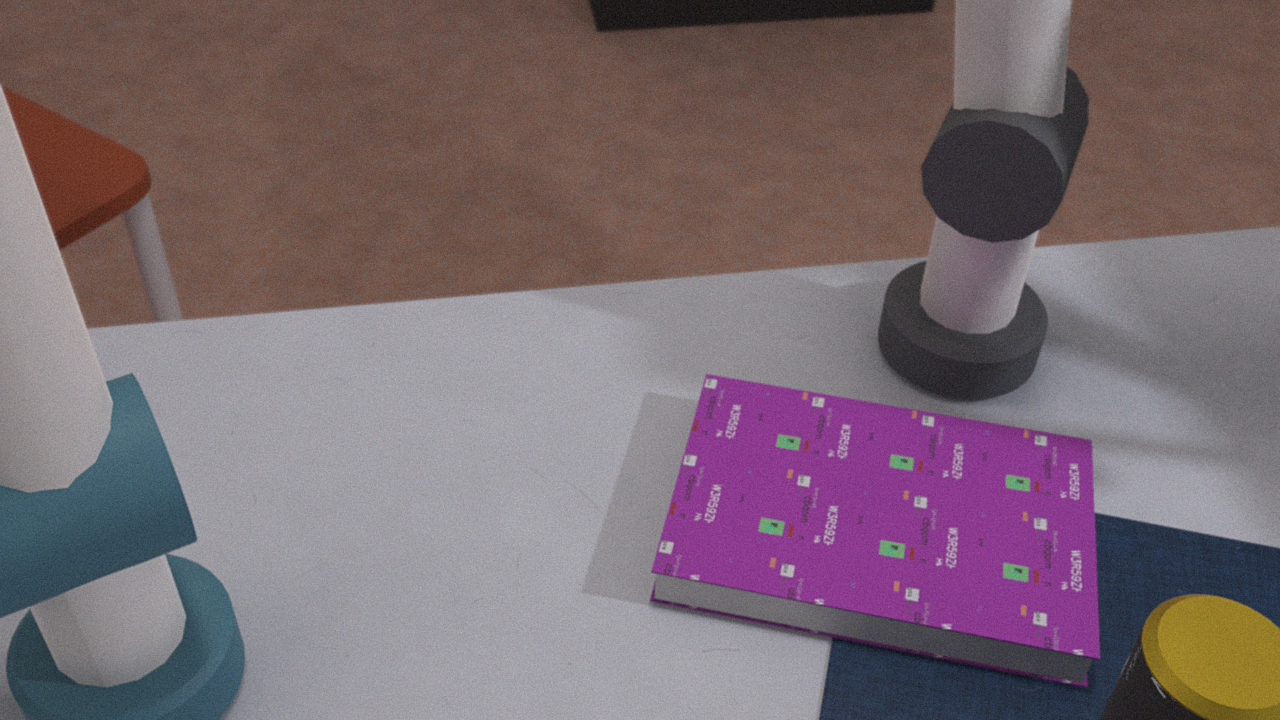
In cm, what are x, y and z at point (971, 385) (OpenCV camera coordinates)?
(17.8, 1.4, 71.2)

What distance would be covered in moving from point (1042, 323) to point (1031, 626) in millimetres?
198

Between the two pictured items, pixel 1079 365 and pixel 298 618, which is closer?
pixel 298 618

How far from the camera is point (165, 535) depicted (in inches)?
19.35

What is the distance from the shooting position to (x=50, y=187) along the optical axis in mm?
1212

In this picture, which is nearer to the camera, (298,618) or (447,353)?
(298,618)

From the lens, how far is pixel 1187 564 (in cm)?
64.2

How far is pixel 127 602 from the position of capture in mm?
514

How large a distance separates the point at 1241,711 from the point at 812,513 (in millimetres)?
236

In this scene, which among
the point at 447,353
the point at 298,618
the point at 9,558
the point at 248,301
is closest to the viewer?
the point at 9,558

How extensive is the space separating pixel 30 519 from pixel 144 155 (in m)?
1.728

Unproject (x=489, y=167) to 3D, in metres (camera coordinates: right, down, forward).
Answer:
(-0.233, -0.298, 2.055)

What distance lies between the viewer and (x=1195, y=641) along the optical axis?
446mm

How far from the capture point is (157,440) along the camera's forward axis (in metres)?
0.482

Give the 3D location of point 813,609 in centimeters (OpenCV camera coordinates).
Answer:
(7.8, 11.2, 59.8)

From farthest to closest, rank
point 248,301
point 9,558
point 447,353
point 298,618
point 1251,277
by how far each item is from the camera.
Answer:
point 248,301 → point 1251,277 → point 447,353 → point 298,618 → point 9,558

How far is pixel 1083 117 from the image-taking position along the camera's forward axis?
65.8cm

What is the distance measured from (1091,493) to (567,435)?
264mm

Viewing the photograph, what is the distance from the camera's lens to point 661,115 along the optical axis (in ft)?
7.139

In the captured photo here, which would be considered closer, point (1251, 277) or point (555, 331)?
point (555, 331)

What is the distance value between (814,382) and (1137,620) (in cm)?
20.8

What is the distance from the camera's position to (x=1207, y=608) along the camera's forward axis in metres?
0.456

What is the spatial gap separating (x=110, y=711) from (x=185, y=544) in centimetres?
8.3
